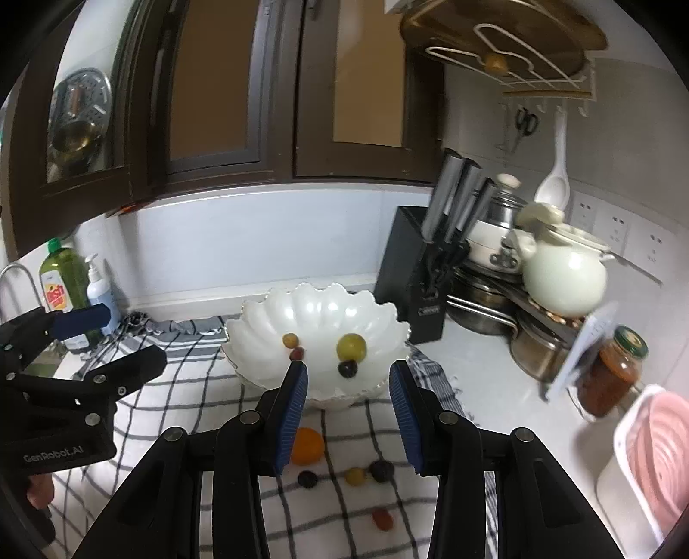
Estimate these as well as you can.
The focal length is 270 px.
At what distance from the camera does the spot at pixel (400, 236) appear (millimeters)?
Roughly 431mm from the viewpoint.
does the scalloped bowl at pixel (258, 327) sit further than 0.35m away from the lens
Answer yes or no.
Yes
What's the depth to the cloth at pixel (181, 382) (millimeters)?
Estimated at 352mm.
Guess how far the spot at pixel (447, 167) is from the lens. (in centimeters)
Close to 28.5cm.
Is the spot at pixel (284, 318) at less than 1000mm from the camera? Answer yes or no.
Yes
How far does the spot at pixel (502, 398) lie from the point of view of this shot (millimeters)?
Close to 352mm.
